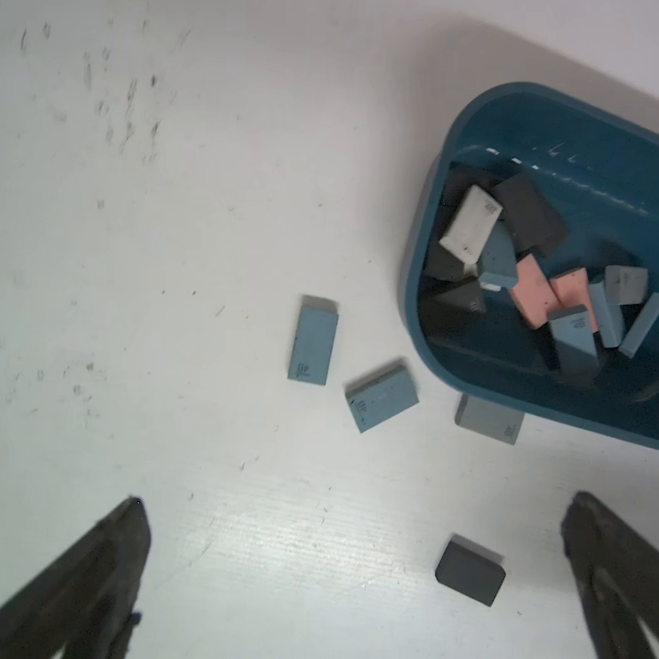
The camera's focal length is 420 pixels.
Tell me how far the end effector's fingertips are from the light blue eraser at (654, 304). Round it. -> ~29 centimetres
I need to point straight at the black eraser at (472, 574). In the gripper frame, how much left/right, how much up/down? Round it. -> 8 centimetres to the right, 21 centimetres down
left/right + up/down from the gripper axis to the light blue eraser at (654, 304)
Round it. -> 21 centimetres to the right, 6 centimetres down
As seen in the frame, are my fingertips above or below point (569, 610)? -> above
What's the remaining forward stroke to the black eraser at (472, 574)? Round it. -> ~11 centimetres
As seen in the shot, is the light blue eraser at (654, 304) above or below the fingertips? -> above
